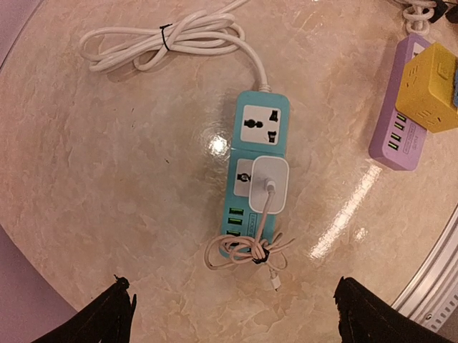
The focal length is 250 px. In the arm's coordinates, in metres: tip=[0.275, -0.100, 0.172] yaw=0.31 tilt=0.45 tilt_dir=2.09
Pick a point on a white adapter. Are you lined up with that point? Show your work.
White adapter: pixel (269, 169)
Going straight down, the gripper lands at: (243, 243)
Error right in the picture ≈ 0.019 m
Error up in the picture ≈ 0.051 m
Picture right, in the arm's axes = (cos(yaw), sin(yaw)) = (cos(0.31), sin(0.31)) = (0.952, 0.305)
Picture up, in the arm's axes = (-sin(yaw), cos(yaw)) = (-0.305, 0.952)
Move = error right × picture right + error up × picture up = 0.019 × (0.952, 0.305) + 0.051 × (-0.305, 0.952) = (0.003, 0.054) m
Target = tip + move = (0.275, -0.100) + (0.003, 0.054) = (0.278, -0.046) m
Length of the move = √(0.003² + 0.054²) = 0.054 m
Lined up (within 0.02 m)? 0.054 ≥ 0.02, so no
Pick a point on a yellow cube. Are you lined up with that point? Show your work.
Yellow cube: pixel (425, 96)
Going straight down, the gripper lands at: (243, 243)
Error right in the picture ≈ 0.158 m
Error up in the picture ≈ 0.110 m
Picture right, in the arm's axes = (cos(yaw), sin(yaw)) = (cos(0.31), sin(0.31)) = (0.952, 0.305)
Picture up, in the arm's axes = (-sin(yaw), cos(yaw)) = (-0.305, 0.952)
Move = error right × picture right + error up × picture up = 0.158 × (0.952, 0.305) + 0.110 × (-0.305, 0.952) = (0.117, 0.153) m
Target = tip + move = (0.275, -0.100) + (0.117, 0.153) = (0.392, 0.053) m
Length of the move = √(0.117² + 0.153²) = 0.193 m
Lined up (within 0.02 m)? 0.193 ≥ 0.02, so no
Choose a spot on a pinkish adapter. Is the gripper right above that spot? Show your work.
Pinkish adapter: pixel (398, 138)
Going straight down, the gripper lands at: (243, 243)
Error right in the picture ≈ 0.155 m
Error up in the picture ≈ 0.078 m
Picture right, in the arm's axes = (cos(yaw), sin(yaw)) = (cos(0.31), sin(0.31)) = (0.952, 0.305)
Picture up, in the arm's axes = (-sin(yaw), cos(yaw)) = (-0.305, 0.952)
Move = error right × picture right + error up × picture up = 0.155 × (0.952, 0.305) + 0.078 × (-0.305, 0.952) = (0.124, 0.122) m
Target = tip + move = (0.275, -0.100) + (0.124, 0.122) = (0.399, 0.022) m
Length of the move = √(0.124² + 0.122²) = 0.174 m
Lined up (within 0.02 m)? 0.174 ≥ 0.02, so no
